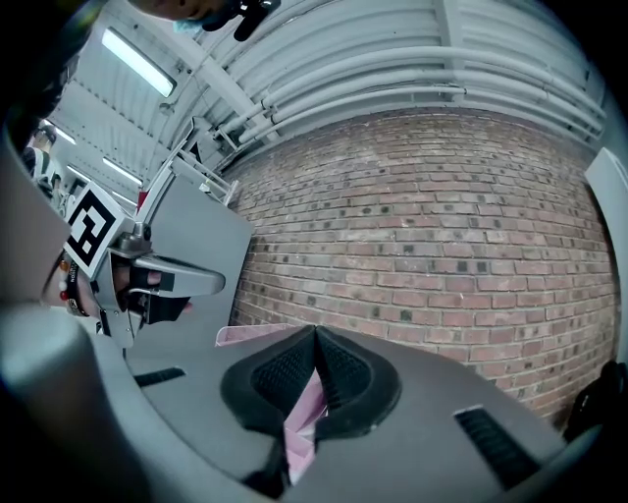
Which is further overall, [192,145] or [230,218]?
[192,145]

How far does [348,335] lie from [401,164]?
0.839m

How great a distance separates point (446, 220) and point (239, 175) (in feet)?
6.115

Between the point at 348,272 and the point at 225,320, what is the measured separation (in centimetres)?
68.2

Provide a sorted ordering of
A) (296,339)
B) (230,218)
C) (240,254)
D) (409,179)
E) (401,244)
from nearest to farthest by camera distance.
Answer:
(296,339), (401,244), (409,179), (230,218), (240,254)

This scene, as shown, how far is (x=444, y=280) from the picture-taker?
1.322ft

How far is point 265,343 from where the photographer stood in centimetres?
7.6

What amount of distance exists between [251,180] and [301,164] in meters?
0.581

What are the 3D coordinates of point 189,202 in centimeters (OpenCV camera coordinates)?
(-52.7, -20.0, 50.0)

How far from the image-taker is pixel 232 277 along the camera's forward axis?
71.6 cm

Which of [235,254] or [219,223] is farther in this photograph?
[235,254]

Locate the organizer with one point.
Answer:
(245, 334)

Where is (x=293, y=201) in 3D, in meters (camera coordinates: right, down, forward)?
(-0.126, -0.293, 0.866)

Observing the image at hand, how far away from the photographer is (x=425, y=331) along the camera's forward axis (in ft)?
1.248

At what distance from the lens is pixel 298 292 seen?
640mm

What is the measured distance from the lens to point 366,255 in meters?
0.563

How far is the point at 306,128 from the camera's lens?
1.224m

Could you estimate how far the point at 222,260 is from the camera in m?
0.663
